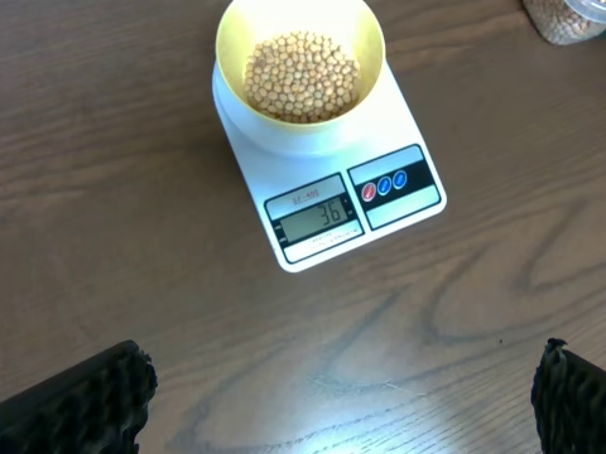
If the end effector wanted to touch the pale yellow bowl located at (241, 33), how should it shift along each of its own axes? 79 millimeters left, then 69 millimeters up, then 264 millimeters forward.
